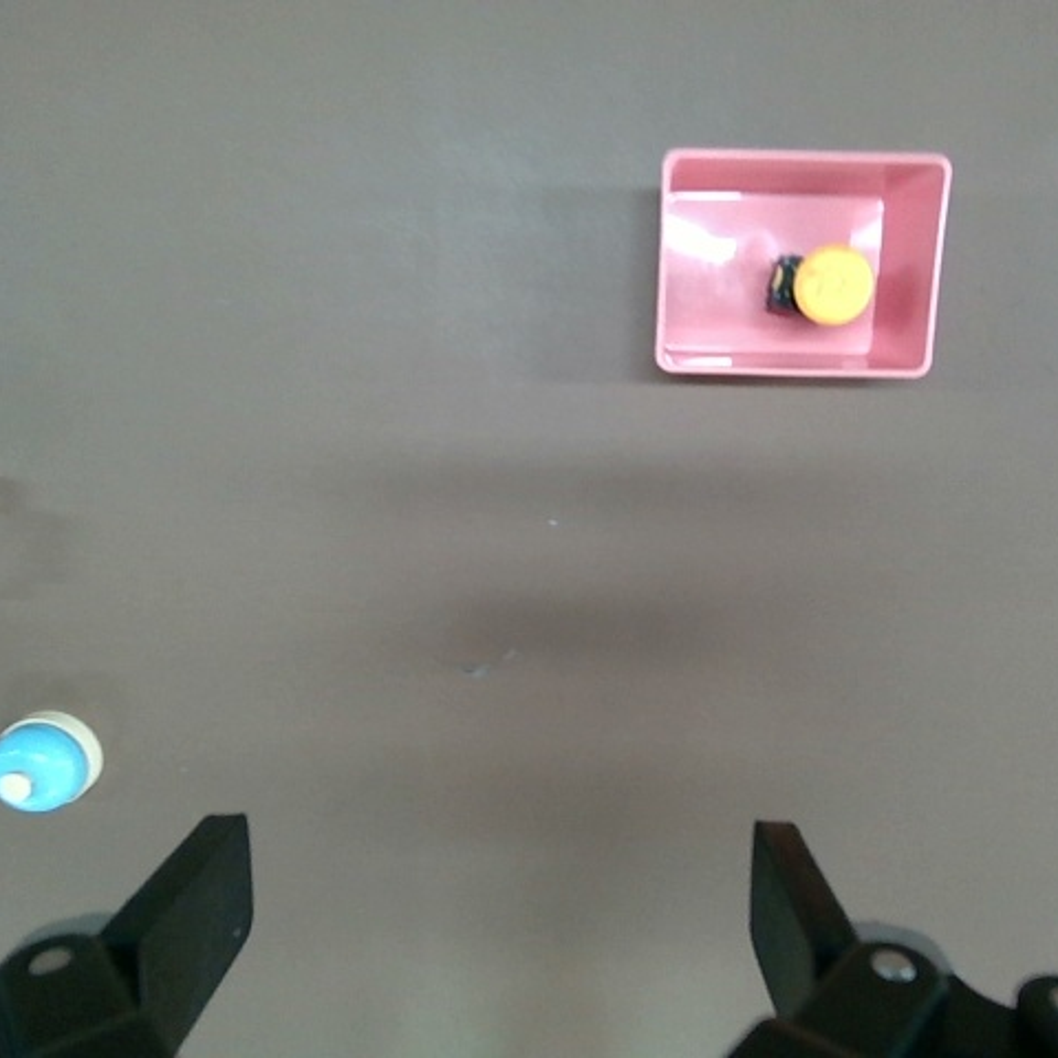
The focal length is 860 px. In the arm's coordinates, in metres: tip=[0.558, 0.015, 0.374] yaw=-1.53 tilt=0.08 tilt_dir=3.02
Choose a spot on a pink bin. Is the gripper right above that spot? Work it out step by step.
Pink bin: at (739, 208)
Spot straight below the gripper: (549, 510)
Offset right in the picture ≈ 0.112 m
Offset up in the picture ≈ 0.178 m
Picture right, in the arm's axes = (cos(yaw), sin(yaw)) = (cos(-1.53), sin(-1.53)) = (0.041, -0.999)
Picture up, in the arm's axes = (-sin(yaw), cos(yaw)) = (0.999, 0.041)
Move = offset right × picture right + offset up × picture up = 0.112 × (0.041, -0.999) + 0.178 × (0.999, 0.041) = (0.182, -0.105) m
Target = tip + move = (0.558, 0.015) + (0.182, -0.105) = (0.740, -0.090) m
Length of the move = √(0.182² + (-0.105)²) = 0.210 m
Lined up (within 0.02 m)? 0.210 ≥ 0.02, so no
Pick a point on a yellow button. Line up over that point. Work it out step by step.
Yellow button: at (836, 274)
Spot straight below the gripper: (549, 510)
Offset right in the picture ≈ 0.147 m
Offset up in the picture ≈ 0.132 m
Picture right, in the arm's axes = (cos(yaw), sin(yaw)) = (cos(-1.53), sin(-1.53)) = (0.041, -0.999)
Picture up, in the arm's axes = (-sin(yaw), cos(yaw)) = (0.999, 0.041)
Move = offset right × picture right + offset up × picture up = 0.147 × (0.041, -0.999) + 0.132 × (0.999, 0.041) = (0.138, -0.141) m
Target = tip + move = (0.558, 0.015) + (0.138, -0.141) = (0.696, -0.126) m
Length of the move = √(0.138² + (-0.141)²) = 0.197 m
Lined up to begin with (within 0.02 m)? 0.197 ≥ 0.02, so no
